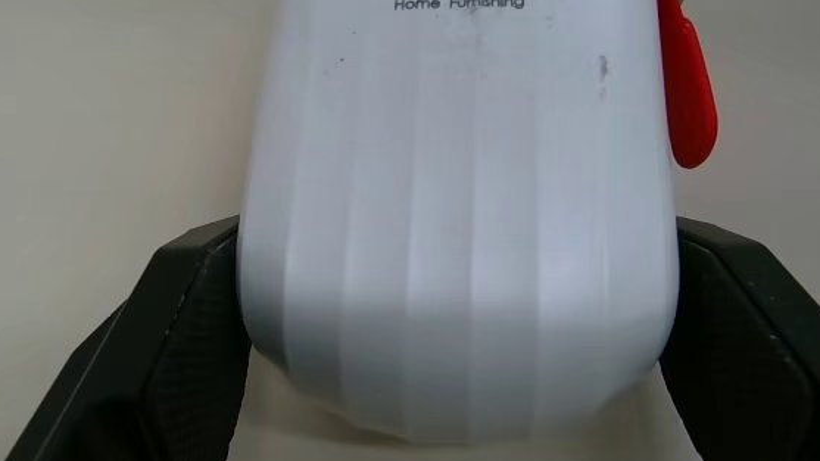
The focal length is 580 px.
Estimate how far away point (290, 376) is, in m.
0.07
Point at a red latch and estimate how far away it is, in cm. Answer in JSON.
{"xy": [689, 94], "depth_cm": 9.3}
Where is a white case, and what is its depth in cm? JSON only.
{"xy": [460, 239], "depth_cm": 6.7}
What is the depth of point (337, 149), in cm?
7.4
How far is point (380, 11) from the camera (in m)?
0.08
